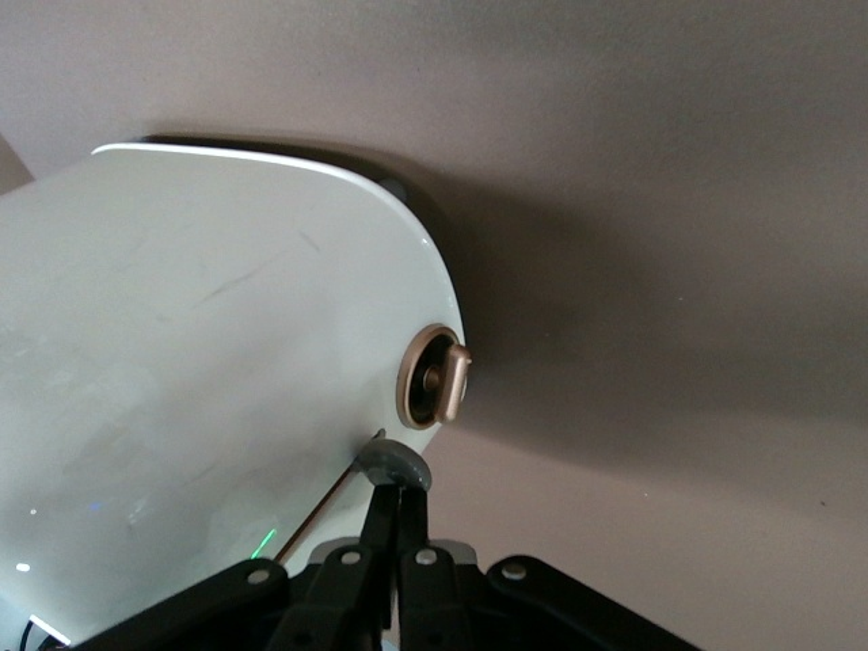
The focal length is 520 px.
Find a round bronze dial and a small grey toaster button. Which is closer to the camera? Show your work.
Round bronze dial: at (434, 376), depth ≈ 19.0 cm
Small grey toaster button: at (393, 464), depth ≈ 15.5 cm
Comparison: 15.5 < 19.0
Closer to the camera: small grey toaster button
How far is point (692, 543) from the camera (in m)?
0.244
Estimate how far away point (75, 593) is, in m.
0.109
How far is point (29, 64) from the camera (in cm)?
28.0
